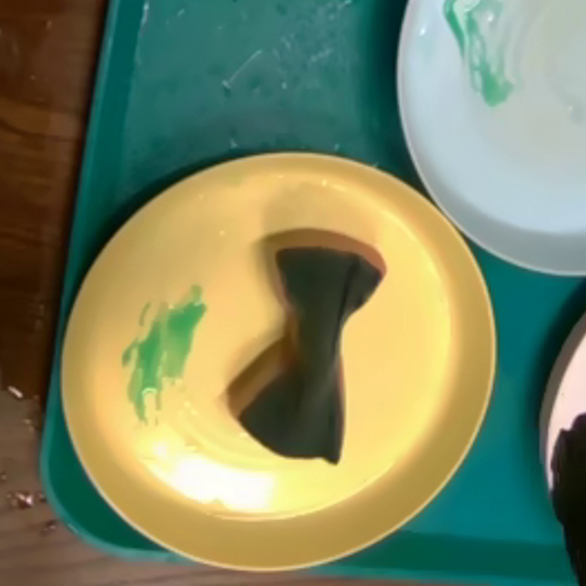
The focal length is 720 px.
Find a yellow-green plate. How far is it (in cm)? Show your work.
Pixel: (163, 369)
Edge pixels: (63, 361), (493, 361)
Size in the image = 493 - 63 = 430 px
Real size ~ 18.9 cm
Depth = focal length * real size / size in the image = 720 * 18.9 / 430 = 31.6 cm
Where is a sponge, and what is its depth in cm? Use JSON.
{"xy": [309, 345], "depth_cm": 29.9}
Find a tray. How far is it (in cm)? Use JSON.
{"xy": [207, 12], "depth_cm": 29.8}
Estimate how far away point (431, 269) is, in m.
0.322
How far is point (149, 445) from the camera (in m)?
0.323
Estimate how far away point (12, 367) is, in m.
0.313
